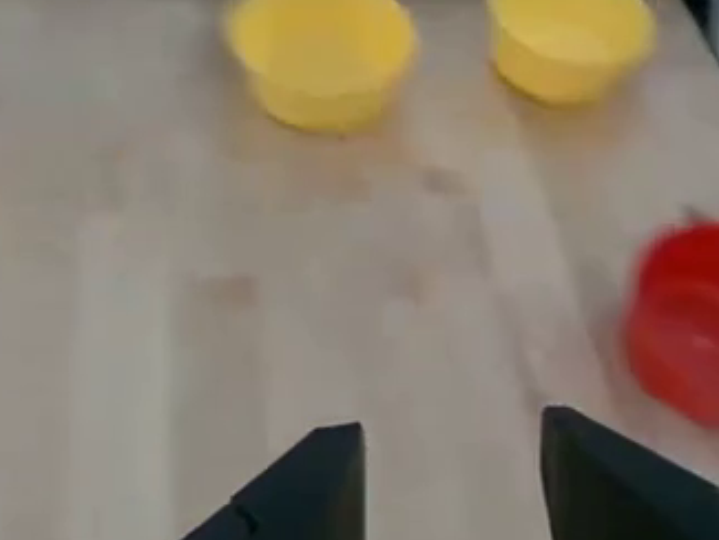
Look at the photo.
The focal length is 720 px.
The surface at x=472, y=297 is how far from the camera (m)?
0.417 m from the camera.
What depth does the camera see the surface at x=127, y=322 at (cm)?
Roughly 38.6 cm from the viewpoint.
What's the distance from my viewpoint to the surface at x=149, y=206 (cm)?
Its depth is about 43.2 cm.
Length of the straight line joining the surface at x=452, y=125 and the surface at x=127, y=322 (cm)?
It's about 25.4 cm.
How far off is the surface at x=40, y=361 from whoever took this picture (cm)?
Roughly 36.7 cm.
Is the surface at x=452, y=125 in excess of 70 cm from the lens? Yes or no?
No.
